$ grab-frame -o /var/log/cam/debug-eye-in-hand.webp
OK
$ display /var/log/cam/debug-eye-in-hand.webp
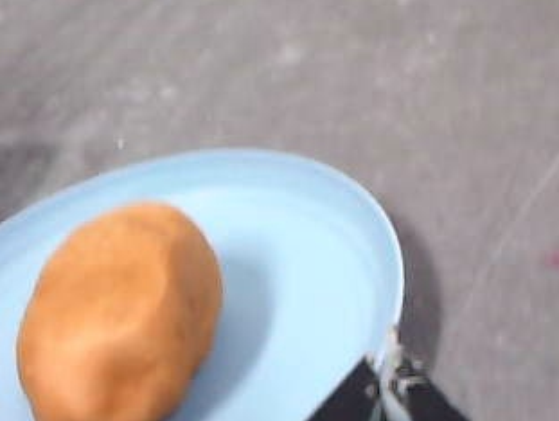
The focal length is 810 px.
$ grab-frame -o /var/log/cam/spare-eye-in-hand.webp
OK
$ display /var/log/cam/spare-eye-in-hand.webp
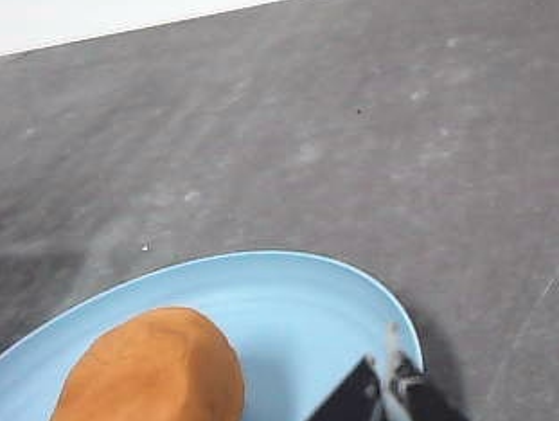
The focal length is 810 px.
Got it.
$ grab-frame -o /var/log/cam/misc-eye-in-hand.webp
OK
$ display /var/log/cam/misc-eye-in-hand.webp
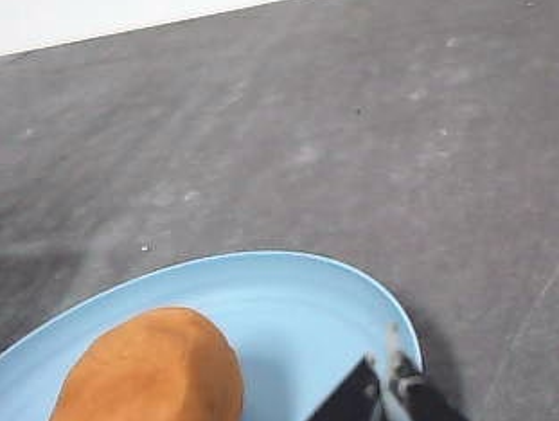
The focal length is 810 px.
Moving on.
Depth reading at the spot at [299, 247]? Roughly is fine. Approx. 413 millimeters.
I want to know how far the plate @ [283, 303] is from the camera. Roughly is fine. Approx. 361 millimeters.
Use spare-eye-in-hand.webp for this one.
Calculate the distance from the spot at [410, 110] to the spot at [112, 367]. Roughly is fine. Approx. 292 millimeters.
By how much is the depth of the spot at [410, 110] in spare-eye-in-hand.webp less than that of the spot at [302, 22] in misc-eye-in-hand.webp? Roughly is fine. 215 millimeters.
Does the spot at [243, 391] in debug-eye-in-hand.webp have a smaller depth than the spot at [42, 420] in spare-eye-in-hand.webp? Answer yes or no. Yes.
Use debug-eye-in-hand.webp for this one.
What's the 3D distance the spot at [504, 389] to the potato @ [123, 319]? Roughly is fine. Approx. 122 millimeters.
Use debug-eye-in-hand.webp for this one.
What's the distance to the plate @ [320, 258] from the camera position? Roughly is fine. Approx. 326 millimeters.
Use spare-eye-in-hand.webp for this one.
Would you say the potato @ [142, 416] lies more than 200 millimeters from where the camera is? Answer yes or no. Yes.
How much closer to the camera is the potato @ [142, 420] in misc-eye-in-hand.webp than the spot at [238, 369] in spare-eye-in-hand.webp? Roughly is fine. 55 millimeters.
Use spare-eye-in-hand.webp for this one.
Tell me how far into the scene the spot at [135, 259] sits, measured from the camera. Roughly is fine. Approx. 454 millimeters.
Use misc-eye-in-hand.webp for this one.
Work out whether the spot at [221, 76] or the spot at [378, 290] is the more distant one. The spot at [221, 76].
